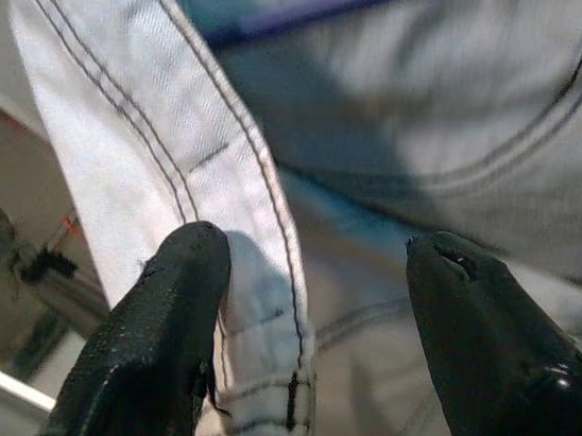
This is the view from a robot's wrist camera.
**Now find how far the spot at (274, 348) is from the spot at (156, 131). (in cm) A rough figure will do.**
7 centimetres

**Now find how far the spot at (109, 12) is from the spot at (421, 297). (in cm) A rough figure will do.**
11 centimetres

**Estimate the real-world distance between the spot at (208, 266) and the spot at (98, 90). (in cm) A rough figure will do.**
8 centimetres

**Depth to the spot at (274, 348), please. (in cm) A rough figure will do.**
10 centimetres

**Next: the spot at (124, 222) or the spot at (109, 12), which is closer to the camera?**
The spot at (109, 12)

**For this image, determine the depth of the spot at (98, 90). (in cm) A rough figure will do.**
13 centimetres

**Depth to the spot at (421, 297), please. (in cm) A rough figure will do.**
9 centimetres

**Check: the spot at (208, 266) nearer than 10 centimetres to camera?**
Yes

